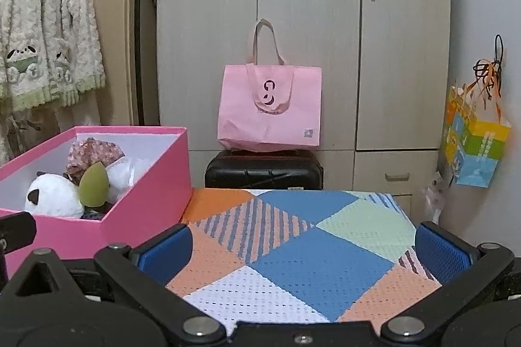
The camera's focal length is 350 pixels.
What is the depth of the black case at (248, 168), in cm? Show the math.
Real size: about 35.6 cm
Edge pixels: (207, 168), (323, 170)
Apparent size = sqrt((323 - 207)^2 + (170 - 168)^2) = 116 px
Depth = focal length * real size / apparent size = 350 * 35.6 / 116 = 107.4 cm
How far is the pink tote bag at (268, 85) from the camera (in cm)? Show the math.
Real size: about 31.1 cm
Edge pixels: (222, 83), (320, 88)
Apparent size = sqrt((320 - 222)^2 + (88 - 83)^2) = 98 px
Depth = focal length * real size / apparent size = 350 * 31.1 / 98 = 111.1 cm
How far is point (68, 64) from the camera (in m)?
1.002
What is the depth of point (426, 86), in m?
1.206
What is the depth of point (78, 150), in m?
0.378
